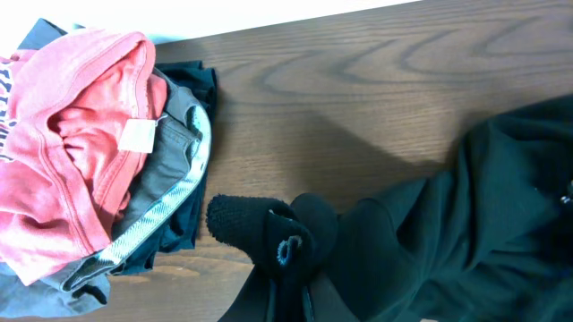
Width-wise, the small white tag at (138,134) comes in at 33 millimetres.
